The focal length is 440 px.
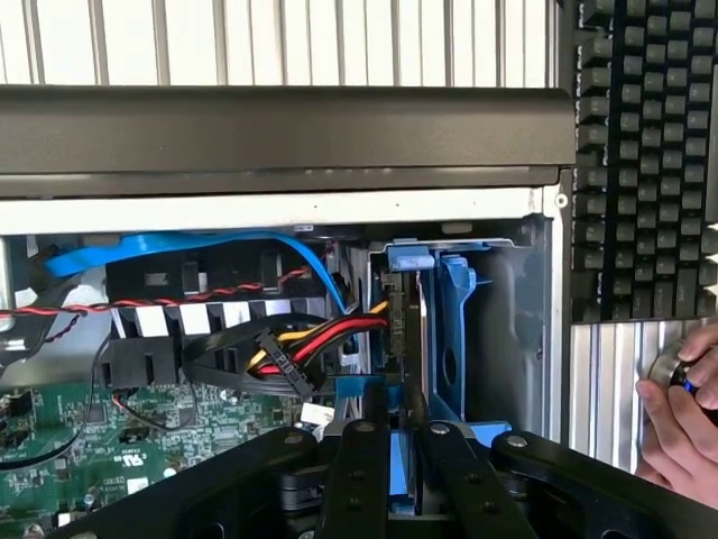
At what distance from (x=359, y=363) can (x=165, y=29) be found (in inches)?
10.30

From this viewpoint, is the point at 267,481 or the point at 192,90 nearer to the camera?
the point at 267,481

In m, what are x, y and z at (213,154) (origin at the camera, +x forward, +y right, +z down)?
(0.143, -0.047, -0.039)

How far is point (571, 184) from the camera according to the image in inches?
6.36

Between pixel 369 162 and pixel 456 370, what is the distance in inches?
4.34

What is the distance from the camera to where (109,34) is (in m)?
0.29

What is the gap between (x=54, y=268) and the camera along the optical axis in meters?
0.16

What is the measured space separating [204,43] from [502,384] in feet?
0.95

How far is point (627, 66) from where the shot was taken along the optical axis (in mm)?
300

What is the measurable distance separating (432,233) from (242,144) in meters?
0.08

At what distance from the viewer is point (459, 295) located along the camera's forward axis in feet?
0.65

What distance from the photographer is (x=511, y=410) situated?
0.21m

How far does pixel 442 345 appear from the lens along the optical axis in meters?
0.22

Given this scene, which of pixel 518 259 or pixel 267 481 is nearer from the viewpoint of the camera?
pixel 267 481

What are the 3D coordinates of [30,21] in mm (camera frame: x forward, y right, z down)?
(288, -216, -166)

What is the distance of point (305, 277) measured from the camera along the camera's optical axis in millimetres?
220

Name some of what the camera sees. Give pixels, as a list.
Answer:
- disk (404, 477)

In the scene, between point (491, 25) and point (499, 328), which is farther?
point (491, 25)
